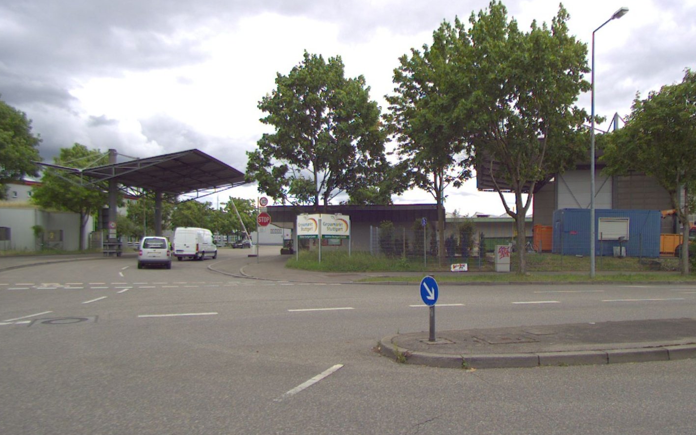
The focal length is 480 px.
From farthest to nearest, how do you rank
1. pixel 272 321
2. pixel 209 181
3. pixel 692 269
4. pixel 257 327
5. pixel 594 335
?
1. pixel 209 181
2. pixel 692 269
3. pixel 272 321
4. pixel 257 327
5. pixel 594 335

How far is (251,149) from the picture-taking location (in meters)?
32.3

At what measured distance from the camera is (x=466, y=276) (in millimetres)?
20404

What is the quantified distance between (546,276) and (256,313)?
1560cm

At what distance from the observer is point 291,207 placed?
3278 centimetres

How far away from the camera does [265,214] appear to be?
32150 mm

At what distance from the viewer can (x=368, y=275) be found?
802 inches

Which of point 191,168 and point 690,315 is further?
point 191,168

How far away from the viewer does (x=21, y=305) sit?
10082 millimetres

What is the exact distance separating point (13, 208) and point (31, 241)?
3.35m

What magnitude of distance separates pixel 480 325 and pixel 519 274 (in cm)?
1444

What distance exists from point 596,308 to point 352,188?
21.0 metres

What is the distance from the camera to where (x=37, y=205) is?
5107 centimetres

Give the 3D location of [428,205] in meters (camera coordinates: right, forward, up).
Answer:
(5.68, 33.75, 0.83)

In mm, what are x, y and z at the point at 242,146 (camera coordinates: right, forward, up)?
(-6787, 32083, 4363)

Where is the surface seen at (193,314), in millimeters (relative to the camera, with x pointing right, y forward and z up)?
(-2916, 9239, -1773)

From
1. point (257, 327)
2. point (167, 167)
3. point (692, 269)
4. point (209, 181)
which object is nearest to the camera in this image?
point (257, 327)

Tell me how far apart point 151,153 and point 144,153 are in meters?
0.56

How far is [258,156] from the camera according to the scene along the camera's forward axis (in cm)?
3243

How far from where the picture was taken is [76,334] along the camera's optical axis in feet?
23.7

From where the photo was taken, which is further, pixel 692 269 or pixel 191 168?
pixel 191 168

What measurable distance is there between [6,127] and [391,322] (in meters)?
41.4

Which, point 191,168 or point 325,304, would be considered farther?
point 191,168
